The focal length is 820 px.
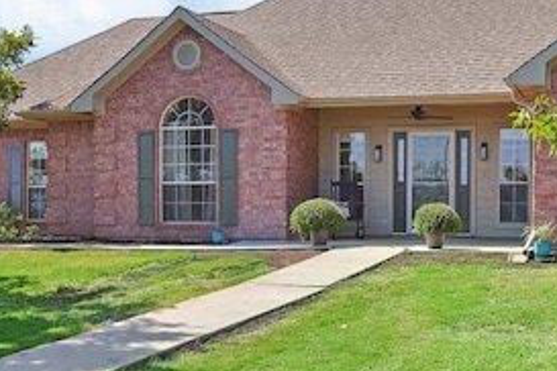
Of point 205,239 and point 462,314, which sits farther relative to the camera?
point 205,239

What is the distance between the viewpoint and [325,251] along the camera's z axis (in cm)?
1472

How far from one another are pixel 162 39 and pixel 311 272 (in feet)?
25.3

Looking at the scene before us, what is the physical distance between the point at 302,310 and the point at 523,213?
8819mm

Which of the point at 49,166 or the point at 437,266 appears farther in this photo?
the point at 49,166

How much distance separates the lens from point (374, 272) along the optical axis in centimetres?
1207

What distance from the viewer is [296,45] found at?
1962cm

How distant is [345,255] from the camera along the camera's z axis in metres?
13.9

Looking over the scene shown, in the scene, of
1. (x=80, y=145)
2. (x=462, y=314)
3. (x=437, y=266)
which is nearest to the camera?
(x=462, y=314)

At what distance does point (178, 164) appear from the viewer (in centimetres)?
1814

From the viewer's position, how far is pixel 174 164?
18185 mm

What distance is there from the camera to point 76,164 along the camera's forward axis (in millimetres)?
20041

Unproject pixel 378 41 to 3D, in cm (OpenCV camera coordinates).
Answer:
(233, -335, 1875)

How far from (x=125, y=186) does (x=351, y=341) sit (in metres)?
11.5

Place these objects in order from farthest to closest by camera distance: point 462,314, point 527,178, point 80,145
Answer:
point 80,145, point 527,178, point 462,314

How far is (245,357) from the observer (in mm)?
7482

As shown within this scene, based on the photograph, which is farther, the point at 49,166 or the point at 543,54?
the point at 49,166

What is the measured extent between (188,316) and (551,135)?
6048mm

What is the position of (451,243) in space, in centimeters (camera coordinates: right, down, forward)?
(338, 113, 1575)

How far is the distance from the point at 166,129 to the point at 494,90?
282 inches

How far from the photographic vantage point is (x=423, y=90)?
16153 millimetres

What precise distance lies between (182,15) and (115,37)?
21.6 feet

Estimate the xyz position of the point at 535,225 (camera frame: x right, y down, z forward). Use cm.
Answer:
(459, 71, 1429)
